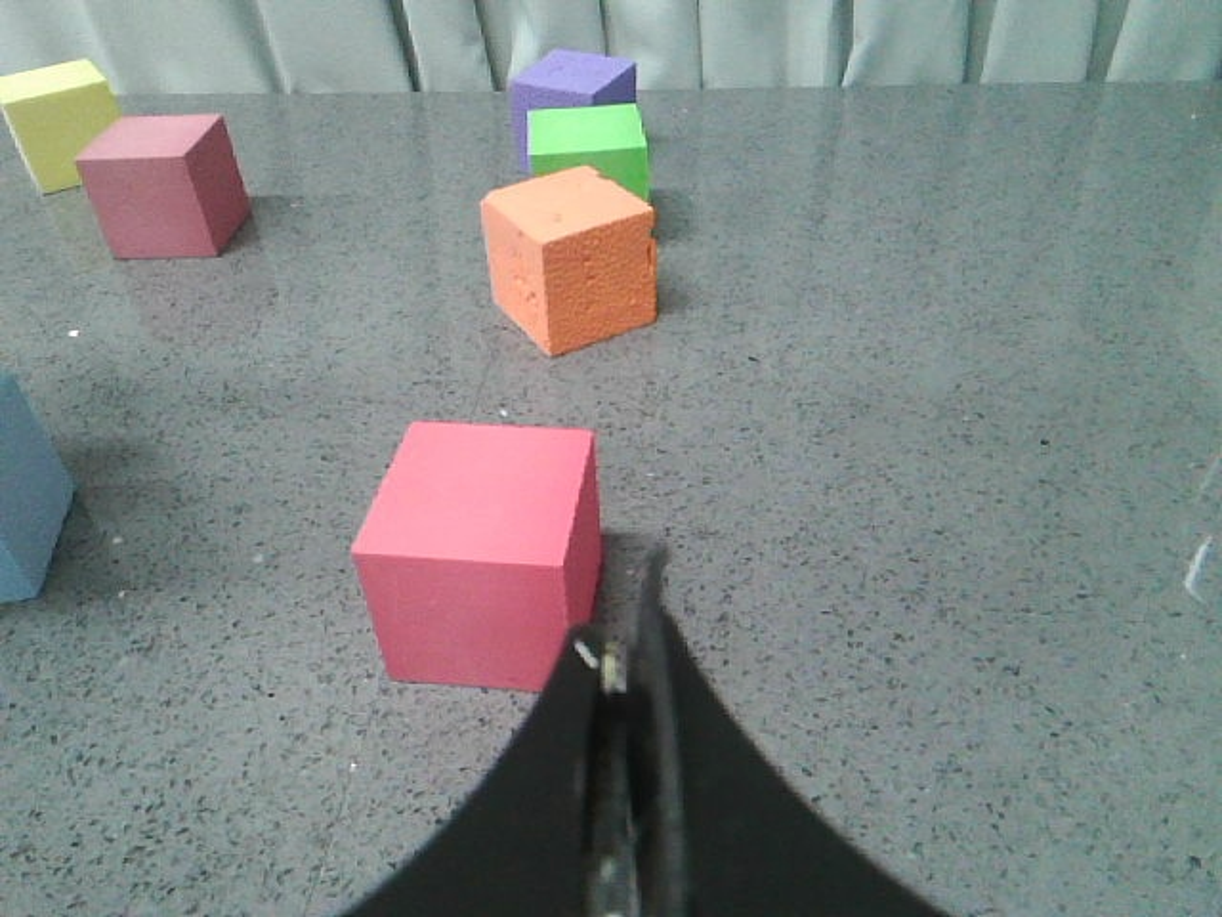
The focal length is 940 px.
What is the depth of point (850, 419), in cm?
39.9
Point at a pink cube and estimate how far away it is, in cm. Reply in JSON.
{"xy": [478, 553], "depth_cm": 26.5}
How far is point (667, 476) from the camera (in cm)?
37.6
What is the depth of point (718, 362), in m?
0.44
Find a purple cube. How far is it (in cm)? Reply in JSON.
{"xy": [569, 77], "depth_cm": 57.2}
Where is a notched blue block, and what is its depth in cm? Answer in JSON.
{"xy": [35, 482], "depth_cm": 35.3}
